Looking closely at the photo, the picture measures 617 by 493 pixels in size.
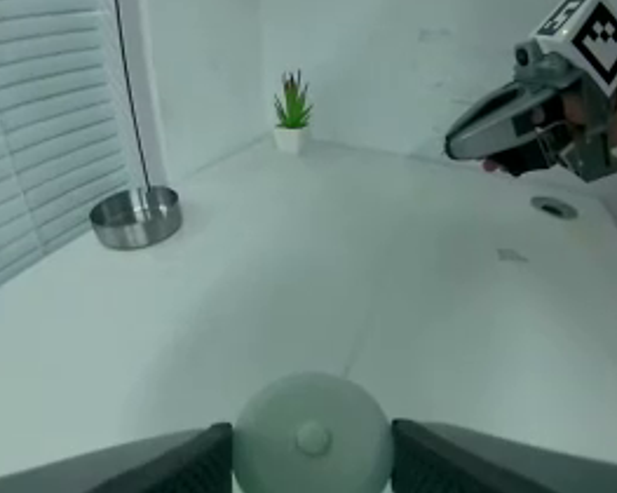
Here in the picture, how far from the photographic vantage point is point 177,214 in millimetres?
377

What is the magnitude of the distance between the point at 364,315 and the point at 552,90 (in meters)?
0.25

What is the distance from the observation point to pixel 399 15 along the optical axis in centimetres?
48.1

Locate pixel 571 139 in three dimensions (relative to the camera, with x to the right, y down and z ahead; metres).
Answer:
(0.245, -0.100, 0.280)

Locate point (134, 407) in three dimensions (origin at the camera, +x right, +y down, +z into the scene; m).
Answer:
(-0.112, 0.104, 0.203)

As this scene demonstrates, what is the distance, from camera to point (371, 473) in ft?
0.29

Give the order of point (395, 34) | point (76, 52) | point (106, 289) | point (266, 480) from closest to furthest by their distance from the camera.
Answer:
point (266, 480)
point (106, 289)
point (76, 52)
point (395, 34)

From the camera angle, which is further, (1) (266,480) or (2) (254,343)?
(2) (254,343)

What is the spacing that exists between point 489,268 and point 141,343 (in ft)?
1.02

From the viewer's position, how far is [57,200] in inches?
14.69

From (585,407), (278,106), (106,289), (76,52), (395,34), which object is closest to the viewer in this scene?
(585,407)

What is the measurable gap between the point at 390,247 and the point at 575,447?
23.2cm

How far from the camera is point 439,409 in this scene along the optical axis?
7.90 inches

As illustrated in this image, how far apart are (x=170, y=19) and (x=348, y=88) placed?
304mm

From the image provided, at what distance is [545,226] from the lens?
383 millimetres

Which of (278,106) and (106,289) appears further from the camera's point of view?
(278,106)

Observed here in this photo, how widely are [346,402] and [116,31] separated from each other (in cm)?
46.5

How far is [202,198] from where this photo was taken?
454mm

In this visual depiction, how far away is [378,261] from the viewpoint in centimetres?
32.9

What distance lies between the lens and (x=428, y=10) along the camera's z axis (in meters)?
0.46

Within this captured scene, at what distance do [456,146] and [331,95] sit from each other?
358 mm

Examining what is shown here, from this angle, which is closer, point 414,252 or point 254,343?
point 254,343

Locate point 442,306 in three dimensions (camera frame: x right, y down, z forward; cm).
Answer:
(10.9, 4.9, 27.7)
